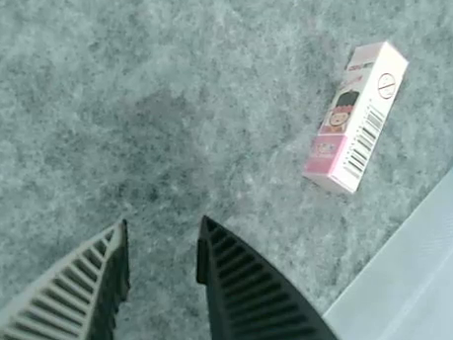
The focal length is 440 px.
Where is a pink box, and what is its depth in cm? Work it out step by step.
Location: (357, 118)
Edge pixels: (325, 188), (386, 42)
Apparent span = √((386 − 325)² + (188 − 42)²) = 158 px
True span ≈ 7.2 cm
Depth = focal length × true span ÷ apparent span = 440 × 7.2 ÷ 158 = 20.1 cm
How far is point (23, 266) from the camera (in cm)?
14.7
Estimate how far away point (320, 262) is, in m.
0.210
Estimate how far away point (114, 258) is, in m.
0.123
